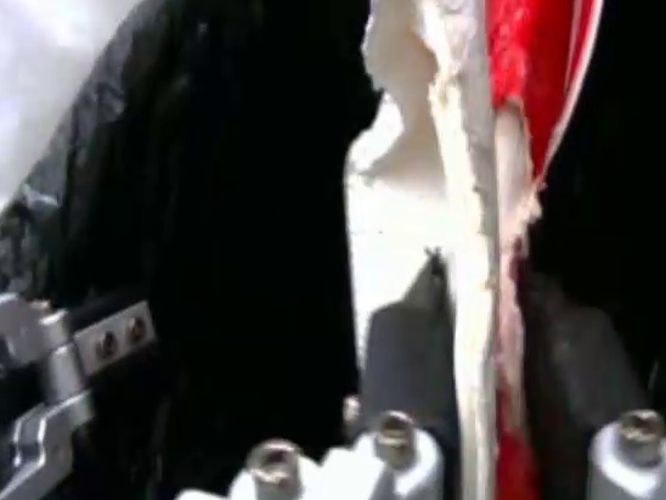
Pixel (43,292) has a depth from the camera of 18.4 centimeters.
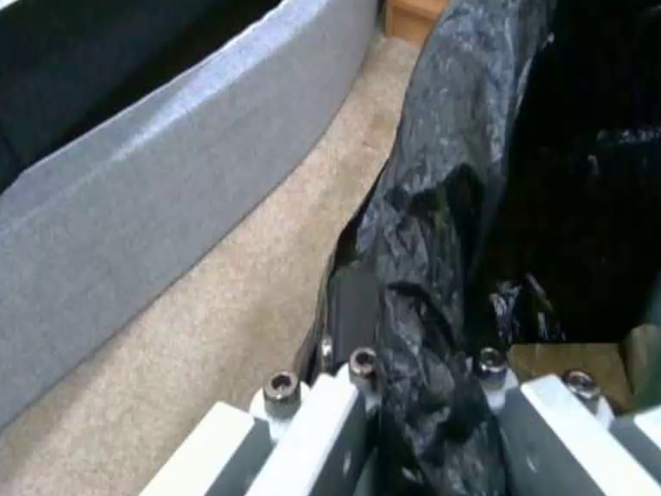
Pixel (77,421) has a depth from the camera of 49.2 centimeters.
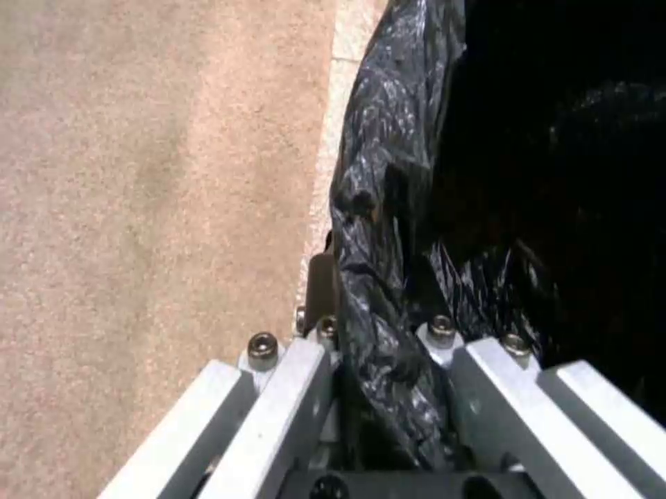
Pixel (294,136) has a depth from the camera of 37.4 centimeters.
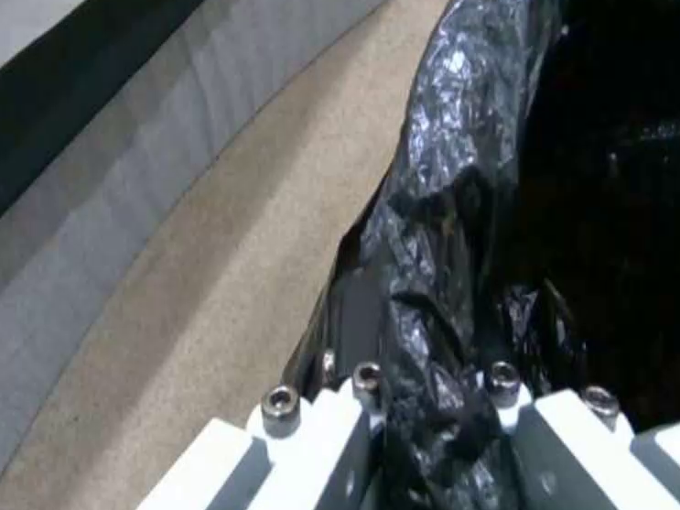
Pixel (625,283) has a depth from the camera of 21.8 centimeters.
